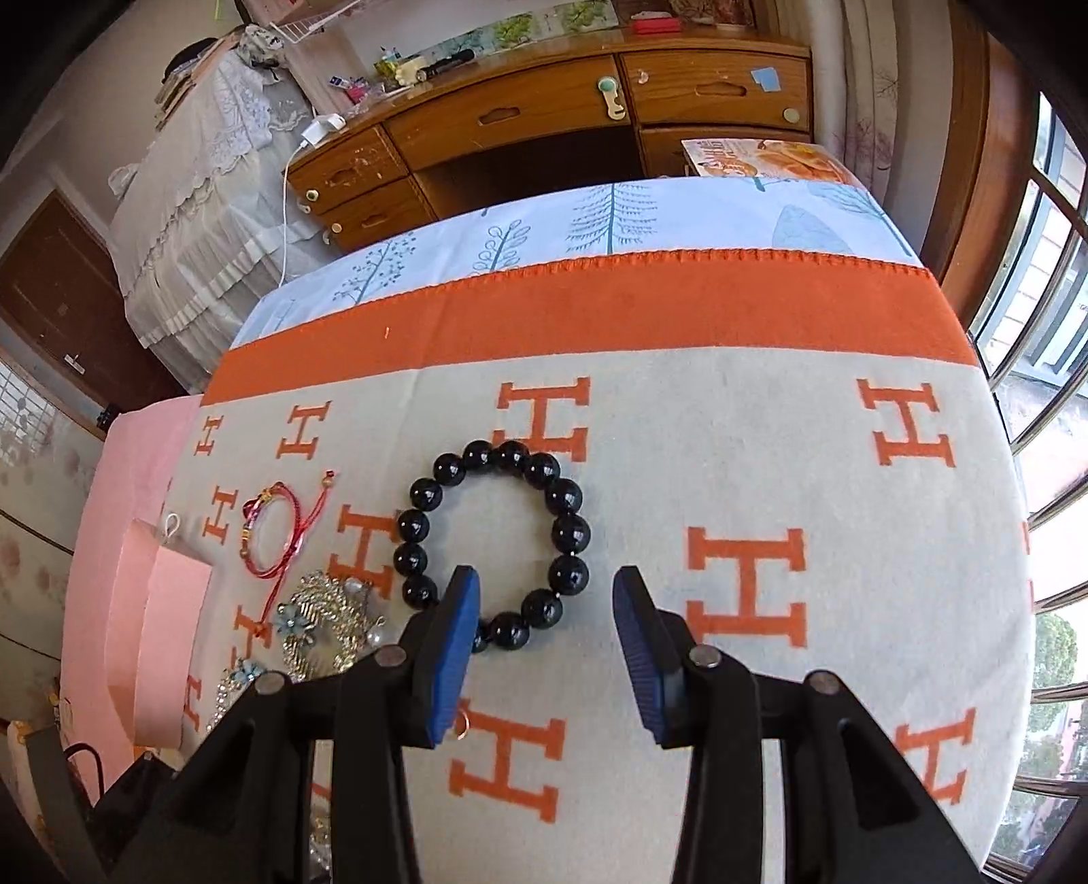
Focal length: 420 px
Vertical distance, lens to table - 6 inches
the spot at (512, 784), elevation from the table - 0 inches
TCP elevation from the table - 1 inch
